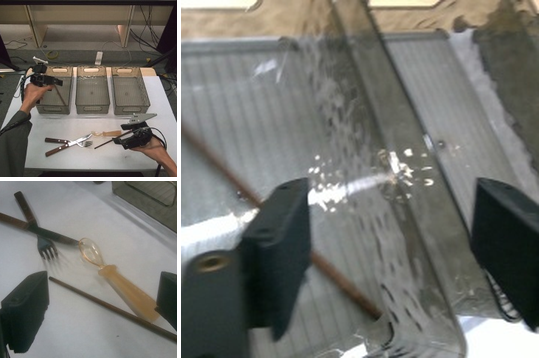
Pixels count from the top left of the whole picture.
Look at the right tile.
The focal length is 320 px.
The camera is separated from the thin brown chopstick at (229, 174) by nine inches.
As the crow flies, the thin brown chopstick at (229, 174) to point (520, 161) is ten inches.
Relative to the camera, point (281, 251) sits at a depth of three inches.
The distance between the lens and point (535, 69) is eleven inches.
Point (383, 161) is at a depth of eight inches.
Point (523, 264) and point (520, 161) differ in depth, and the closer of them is point (523, 264).
